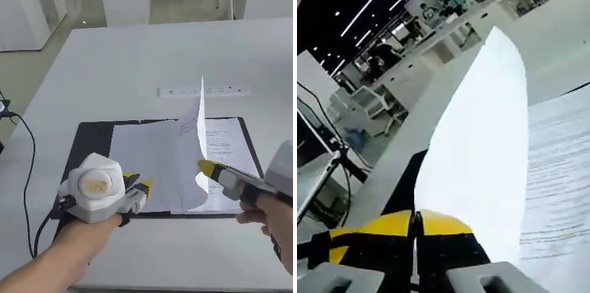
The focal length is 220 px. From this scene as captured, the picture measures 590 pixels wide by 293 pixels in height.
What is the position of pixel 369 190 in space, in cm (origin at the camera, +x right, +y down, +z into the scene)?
(-20.1, 12.8, 58.5)

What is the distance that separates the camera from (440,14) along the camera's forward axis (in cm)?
517.1

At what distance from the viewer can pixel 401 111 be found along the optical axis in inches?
131.74

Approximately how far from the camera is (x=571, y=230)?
7.12 inches

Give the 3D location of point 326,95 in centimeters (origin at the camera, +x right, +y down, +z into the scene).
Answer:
(-237.3, -100.3, 397.5)

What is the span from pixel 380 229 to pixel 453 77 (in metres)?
0.842

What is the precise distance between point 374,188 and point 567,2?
92.1 cm

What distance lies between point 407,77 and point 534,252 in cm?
271.8

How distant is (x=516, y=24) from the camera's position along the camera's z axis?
0.817m

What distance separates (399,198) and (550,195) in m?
0.318

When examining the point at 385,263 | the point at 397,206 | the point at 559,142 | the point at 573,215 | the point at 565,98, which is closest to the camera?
the point at 385,263

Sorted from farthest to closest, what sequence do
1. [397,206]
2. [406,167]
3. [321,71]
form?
[321,71] > [406,167] > [397,206]

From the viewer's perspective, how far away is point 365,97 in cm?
317.0

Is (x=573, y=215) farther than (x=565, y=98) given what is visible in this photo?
No

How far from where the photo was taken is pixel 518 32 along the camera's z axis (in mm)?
736

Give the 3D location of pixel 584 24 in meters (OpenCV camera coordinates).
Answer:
(0.390, -0.297, 0.432)

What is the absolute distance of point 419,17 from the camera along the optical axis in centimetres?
519.6

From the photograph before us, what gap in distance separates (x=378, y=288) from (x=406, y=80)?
2827mm

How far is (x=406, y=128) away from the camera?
2.562 feet

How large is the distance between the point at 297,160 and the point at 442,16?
573.4cm

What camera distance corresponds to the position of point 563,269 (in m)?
0.157

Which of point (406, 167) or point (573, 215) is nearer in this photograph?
point (573, 215)

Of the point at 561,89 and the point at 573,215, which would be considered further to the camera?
the point at 561,89
